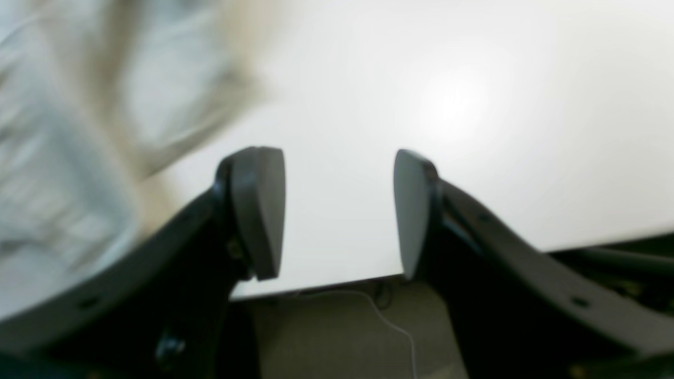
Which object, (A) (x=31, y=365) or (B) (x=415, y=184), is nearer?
(A) (x=31, y=365)

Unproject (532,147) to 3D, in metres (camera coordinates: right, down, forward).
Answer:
(0.151, -0.032, 0.239)

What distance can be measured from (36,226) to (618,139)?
41.9 centimetres

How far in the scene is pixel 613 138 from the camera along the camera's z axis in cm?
25.4

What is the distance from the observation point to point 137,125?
19.3 centimetres

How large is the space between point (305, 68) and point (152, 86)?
0.318 ft

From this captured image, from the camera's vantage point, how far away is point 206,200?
0.086 m

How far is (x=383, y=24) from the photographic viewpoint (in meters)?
0.224

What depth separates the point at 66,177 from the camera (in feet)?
0.606

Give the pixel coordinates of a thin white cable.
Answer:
(392, 325)

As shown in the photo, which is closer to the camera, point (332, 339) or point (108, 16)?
point (108, 16)

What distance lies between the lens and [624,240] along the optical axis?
249mm

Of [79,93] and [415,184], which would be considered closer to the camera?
[415,184]

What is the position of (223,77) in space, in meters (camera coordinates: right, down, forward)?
(-0.073, -0.072, 0.203)

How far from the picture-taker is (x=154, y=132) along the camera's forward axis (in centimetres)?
19.4

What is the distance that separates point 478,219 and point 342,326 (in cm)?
91.7

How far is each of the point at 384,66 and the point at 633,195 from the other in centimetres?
23.3

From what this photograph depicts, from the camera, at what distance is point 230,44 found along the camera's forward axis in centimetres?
20.5
